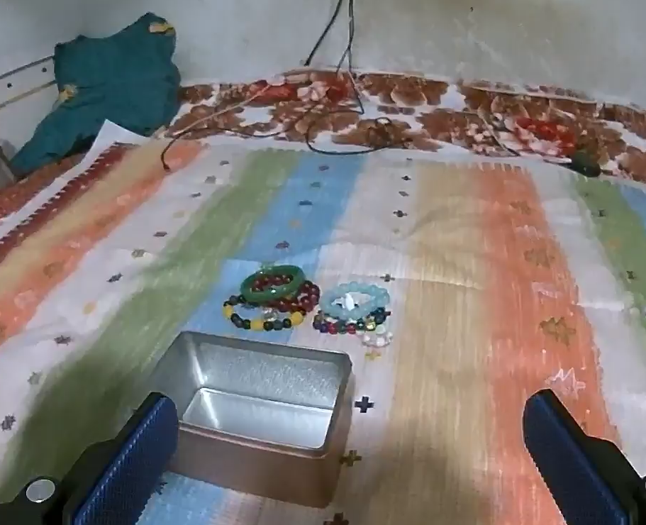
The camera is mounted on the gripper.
> Looking at this photo, what's the depth of the spot at (386, 208) (cm)?
About 63.1 cm.
> What's the camera depth reading for the spot at (6, 86) (cm)?
About 91.3 cm.
> So how far is the spot at (54, 420) from the spot at (276, 236) (cm)?
About 35.8 cm.
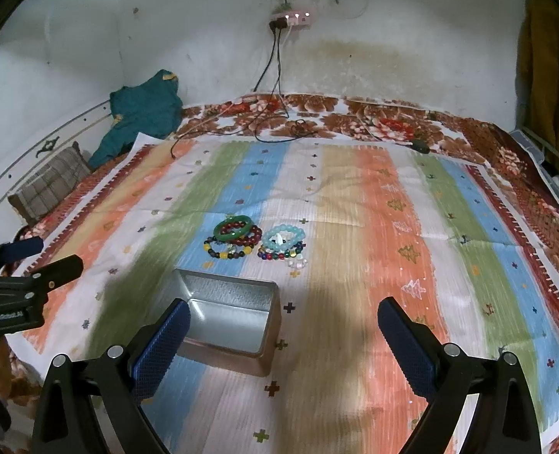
> Looking at this photo, what's the depth of the spot at (207, 135) (cm)?
About 81.2 cm.
> What's the camera depth reading for the spot at (241, 304) (cm)?
About 29.5 cm.
> So how far is the spot at (215, 139) from the spot at (207, 135) (cm)?
About 6.1 cm.
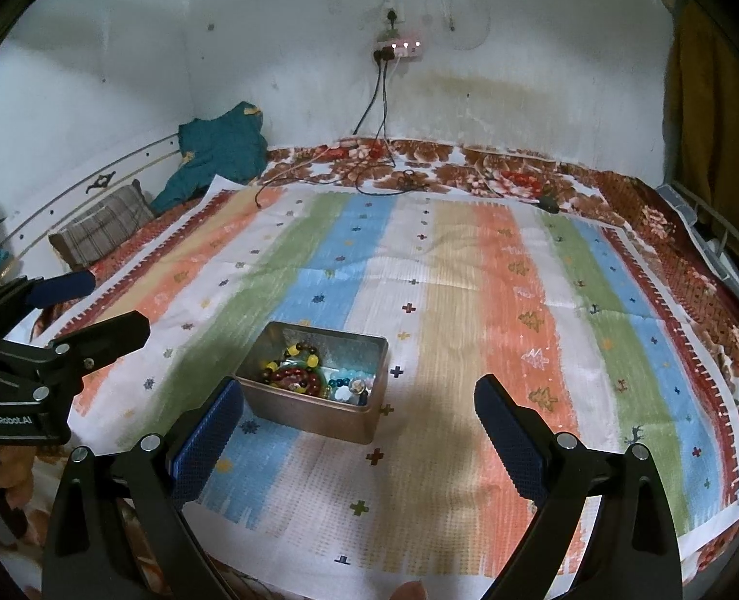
> Looking at this photo, what's the depth of the spot at (585, 232) (cm)?
About 62.1 cm.
> What's the camera depth reading for the spot at (236, 178) (cm)?
About 90.4 cm.
> So how far is the spot at (478, 198) from the spot at (170, 392) (cm)?
About 82.1 cm.
